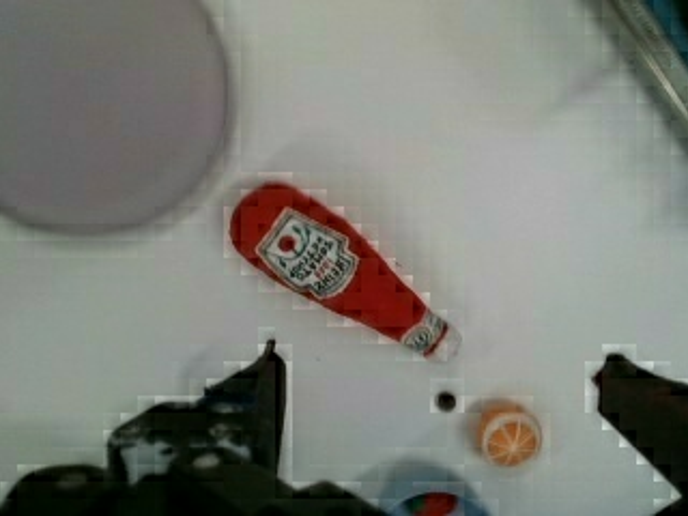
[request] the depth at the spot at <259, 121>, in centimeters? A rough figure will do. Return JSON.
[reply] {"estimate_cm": 52}
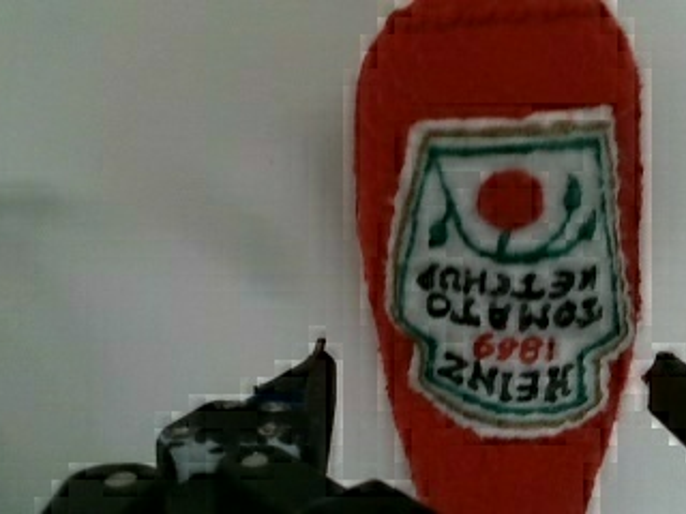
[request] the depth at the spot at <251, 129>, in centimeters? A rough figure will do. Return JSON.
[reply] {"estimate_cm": 19}
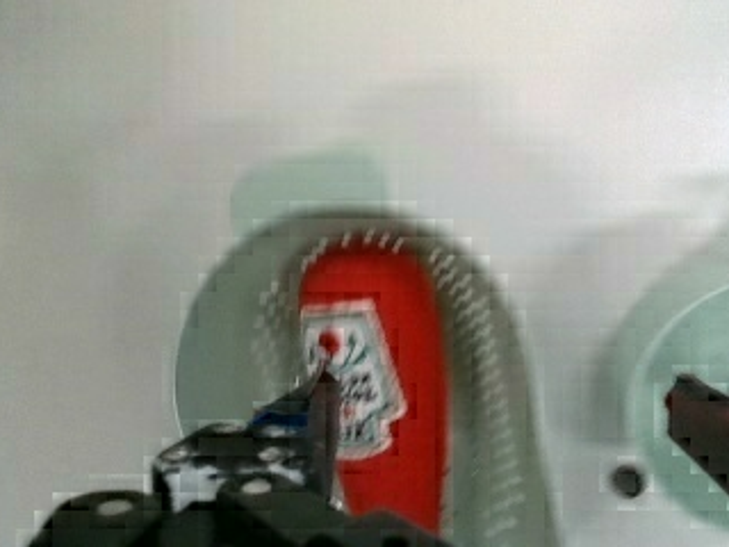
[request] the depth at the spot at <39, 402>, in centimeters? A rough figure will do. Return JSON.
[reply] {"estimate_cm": 38}
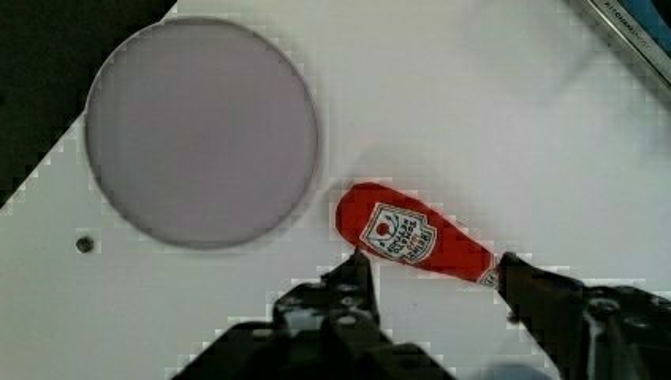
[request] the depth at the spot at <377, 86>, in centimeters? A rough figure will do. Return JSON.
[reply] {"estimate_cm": 52}
